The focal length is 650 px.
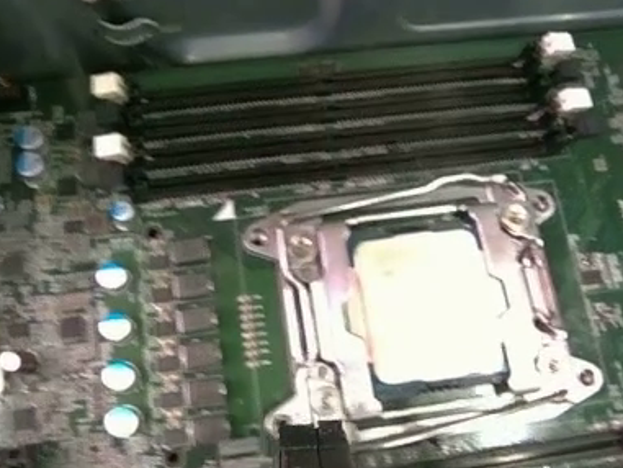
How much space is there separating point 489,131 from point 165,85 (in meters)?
0.11

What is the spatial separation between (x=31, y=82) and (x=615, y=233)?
0.20 meters

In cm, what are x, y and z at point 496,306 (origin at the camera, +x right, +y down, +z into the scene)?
(5.6, 2.2, 20.1)

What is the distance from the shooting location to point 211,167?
0.21m

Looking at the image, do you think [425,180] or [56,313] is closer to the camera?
[56,313]

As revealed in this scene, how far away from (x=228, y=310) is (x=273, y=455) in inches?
1.72

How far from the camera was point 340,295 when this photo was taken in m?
0.20

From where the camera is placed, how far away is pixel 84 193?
0.658 ft

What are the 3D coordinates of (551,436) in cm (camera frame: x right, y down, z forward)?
(7.1, 5.9, 19.8)

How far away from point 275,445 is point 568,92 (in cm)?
14.2

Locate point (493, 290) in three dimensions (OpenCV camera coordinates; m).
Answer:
(0.055, 0.017, 0.202)

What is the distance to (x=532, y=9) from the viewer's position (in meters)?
0.22

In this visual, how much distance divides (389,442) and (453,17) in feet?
0.45

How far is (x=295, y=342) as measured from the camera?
19.4cm

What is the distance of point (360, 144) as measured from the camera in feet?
0.70

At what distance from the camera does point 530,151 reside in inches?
8.65

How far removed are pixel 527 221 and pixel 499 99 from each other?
0.04 metres

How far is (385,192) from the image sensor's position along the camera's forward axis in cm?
21.1

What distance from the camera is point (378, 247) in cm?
19.9

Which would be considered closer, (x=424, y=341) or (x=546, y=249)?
(x=424, y=341)

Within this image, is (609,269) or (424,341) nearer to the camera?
(424,341)
